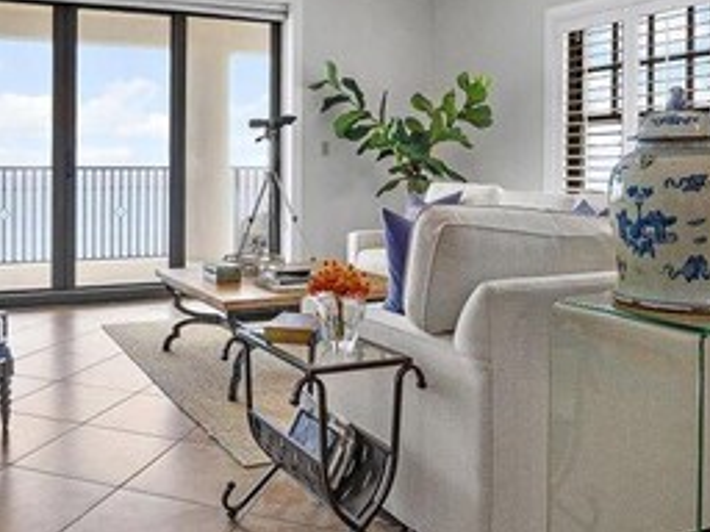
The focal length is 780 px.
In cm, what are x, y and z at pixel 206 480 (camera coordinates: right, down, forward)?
(-50, 68, 255)

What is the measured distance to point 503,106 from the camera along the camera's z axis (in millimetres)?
6016

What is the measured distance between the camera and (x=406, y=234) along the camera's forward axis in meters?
2.49

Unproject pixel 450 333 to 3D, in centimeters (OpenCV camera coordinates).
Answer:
(21, 16, 199)

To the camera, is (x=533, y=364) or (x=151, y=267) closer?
(x=533, y=364)

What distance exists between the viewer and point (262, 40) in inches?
246

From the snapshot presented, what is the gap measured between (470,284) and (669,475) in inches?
25.0

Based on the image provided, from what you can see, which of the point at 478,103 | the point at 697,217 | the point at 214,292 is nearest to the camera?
the point at 697,217

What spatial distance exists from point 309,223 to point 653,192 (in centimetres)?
471

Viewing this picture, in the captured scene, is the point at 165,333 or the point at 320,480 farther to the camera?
the point at 165,333

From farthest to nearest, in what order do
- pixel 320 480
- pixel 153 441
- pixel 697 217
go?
pixel 153 441, pixel 320 480, pixel 697 217

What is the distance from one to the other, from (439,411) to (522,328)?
29cm

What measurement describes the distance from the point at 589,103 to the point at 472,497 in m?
4.03

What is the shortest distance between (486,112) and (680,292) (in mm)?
4283

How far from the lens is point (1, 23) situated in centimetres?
515

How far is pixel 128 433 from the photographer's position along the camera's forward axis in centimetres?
292

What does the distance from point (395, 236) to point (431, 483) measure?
0.78 metres

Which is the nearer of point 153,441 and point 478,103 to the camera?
point 153,441

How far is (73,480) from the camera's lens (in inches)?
97.1

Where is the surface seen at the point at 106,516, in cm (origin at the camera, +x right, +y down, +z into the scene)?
(-73, 72, 224)

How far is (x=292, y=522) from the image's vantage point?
7.58 feet

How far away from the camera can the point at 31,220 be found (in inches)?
219

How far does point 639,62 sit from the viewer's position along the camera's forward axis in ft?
16.6
